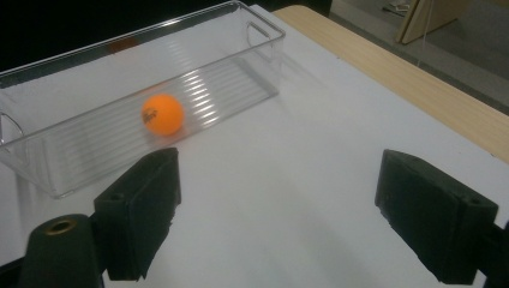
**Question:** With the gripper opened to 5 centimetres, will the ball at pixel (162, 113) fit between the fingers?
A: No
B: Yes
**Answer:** B

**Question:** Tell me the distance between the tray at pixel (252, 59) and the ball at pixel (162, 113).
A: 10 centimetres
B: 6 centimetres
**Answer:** A

